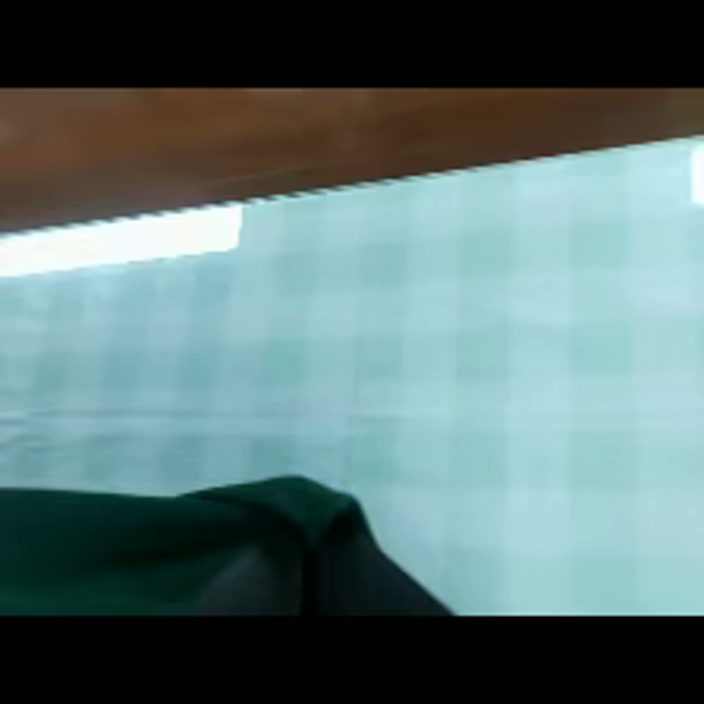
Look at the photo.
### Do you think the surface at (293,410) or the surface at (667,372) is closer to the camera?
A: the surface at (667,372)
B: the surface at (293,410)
A

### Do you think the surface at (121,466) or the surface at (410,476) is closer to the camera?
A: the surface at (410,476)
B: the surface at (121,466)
A

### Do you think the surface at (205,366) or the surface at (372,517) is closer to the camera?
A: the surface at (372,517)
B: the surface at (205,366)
A

